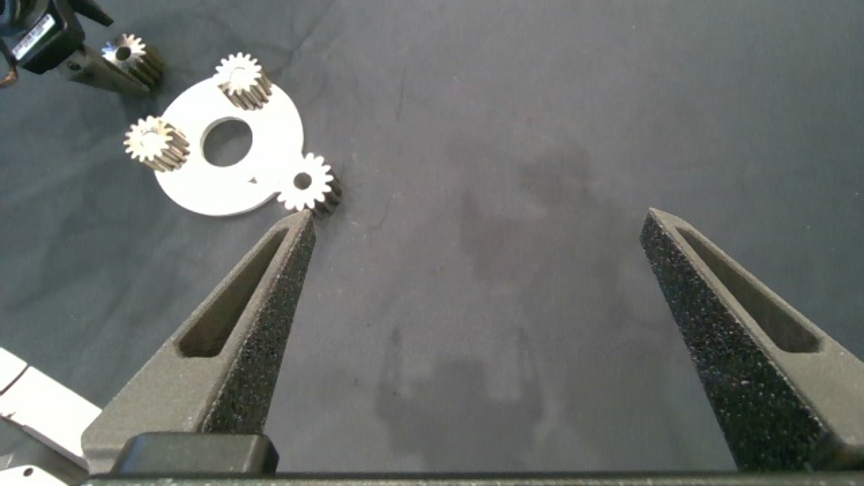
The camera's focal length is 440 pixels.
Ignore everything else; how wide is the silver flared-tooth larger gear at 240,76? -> about 1.5 inches
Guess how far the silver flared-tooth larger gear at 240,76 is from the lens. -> about 15.2 inches
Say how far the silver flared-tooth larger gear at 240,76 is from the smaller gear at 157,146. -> about 3.7 inches
